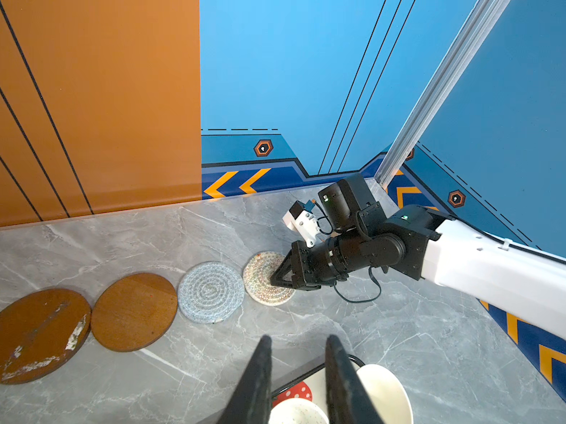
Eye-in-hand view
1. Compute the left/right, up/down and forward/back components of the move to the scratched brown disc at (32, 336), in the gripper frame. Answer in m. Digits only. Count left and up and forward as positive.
[0.342, -0.186, 0.154]
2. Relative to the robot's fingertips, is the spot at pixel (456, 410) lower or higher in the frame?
lower
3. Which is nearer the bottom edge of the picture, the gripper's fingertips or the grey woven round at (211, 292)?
the gripper's fingertips
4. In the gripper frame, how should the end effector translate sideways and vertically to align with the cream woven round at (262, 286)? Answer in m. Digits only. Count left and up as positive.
[0.065, -0.228]
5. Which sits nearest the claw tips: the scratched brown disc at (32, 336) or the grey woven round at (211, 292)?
grey woven round
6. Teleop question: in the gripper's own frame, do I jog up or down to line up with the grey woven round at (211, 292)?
down
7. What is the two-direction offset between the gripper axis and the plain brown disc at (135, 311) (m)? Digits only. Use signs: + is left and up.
[0.242, -0.199]
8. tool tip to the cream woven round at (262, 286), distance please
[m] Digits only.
0.368
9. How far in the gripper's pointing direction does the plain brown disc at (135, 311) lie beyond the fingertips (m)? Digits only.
0.202
